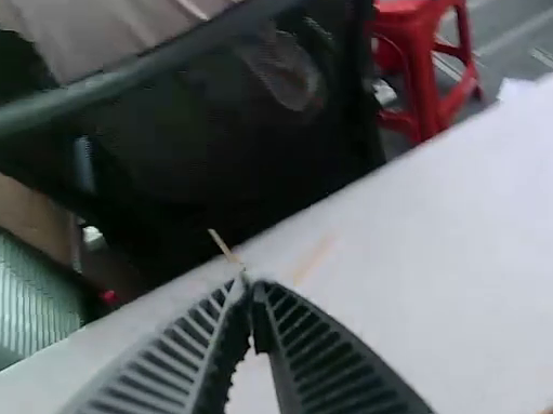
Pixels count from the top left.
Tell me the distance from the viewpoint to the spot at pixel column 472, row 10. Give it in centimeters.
The spot at pixel column 472, row 10 sits 177.8 cm from the camera.
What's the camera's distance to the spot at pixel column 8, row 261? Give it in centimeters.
The spot at pixel column 8, row 261 lies at roughly 100.5 cm from the camera.
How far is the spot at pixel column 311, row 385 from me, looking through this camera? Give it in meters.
The camera sees the spot at pixel column 311, row 385 at a depth of 0.096 m.
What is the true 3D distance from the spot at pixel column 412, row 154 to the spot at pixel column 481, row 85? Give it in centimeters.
Taking depth into account, the spot at pixel column 412, row 154 and the spot at pixel column 481, row 85 are 122.4 cm apart.
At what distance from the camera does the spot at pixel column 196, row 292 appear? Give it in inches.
The range from the camera to the spot at pixel column 196, row 292 is 18.3 in.
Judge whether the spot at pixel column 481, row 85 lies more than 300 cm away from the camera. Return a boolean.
False
